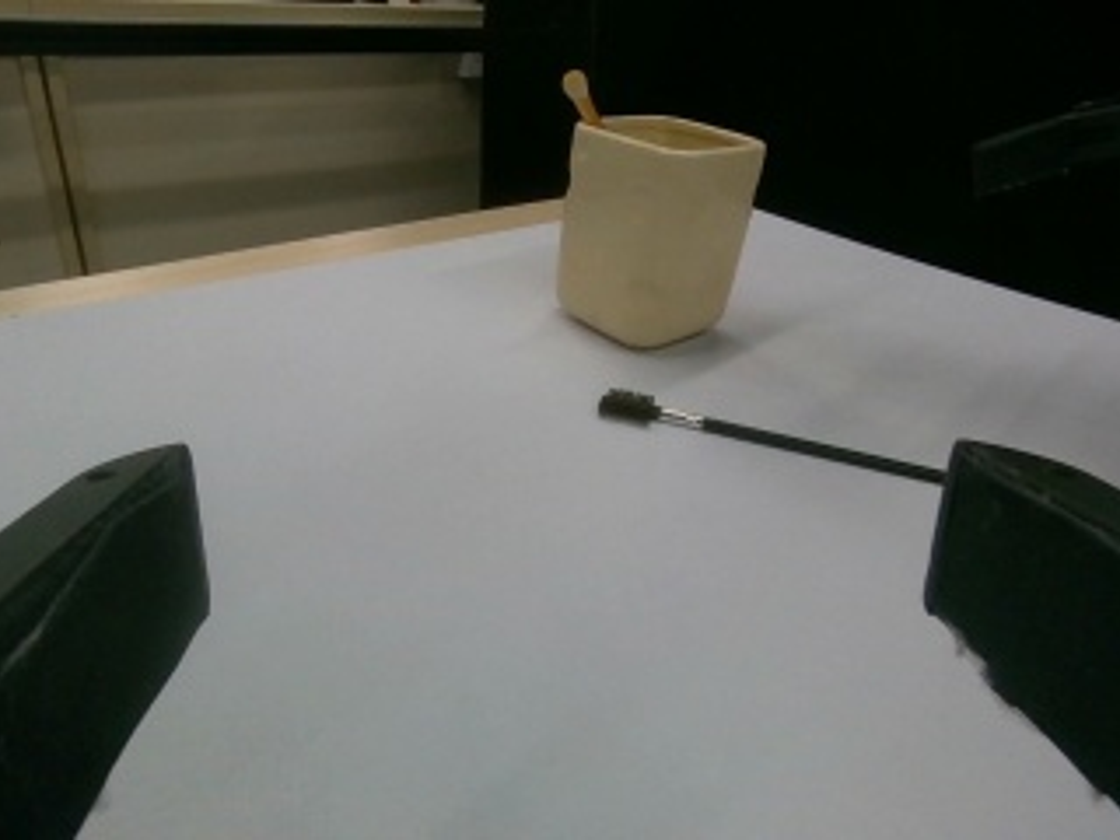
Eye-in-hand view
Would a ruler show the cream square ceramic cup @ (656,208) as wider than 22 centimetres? No.
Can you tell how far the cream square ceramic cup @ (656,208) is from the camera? About 14.9 inches.
